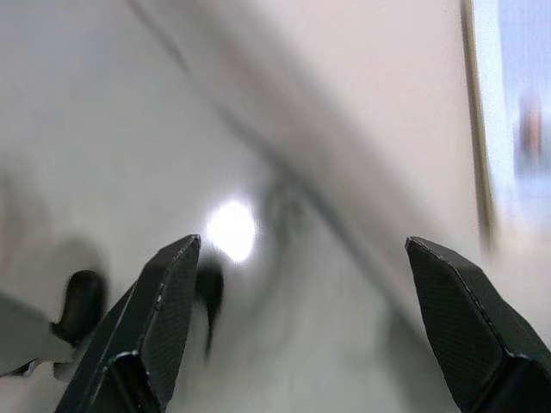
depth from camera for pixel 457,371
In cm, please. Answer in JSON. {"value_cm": 8.0}
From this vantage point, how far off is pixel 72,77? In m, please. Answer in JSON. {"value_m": 0.906}
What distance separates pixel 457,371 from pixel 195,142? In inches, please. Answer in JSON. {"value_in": 31.5}
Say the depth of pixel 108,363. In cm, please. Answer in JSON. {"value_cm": 6.3}
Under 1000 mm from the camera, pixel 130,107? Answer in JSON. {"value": true}
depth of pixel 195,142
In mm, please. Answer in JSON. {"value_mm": 824}
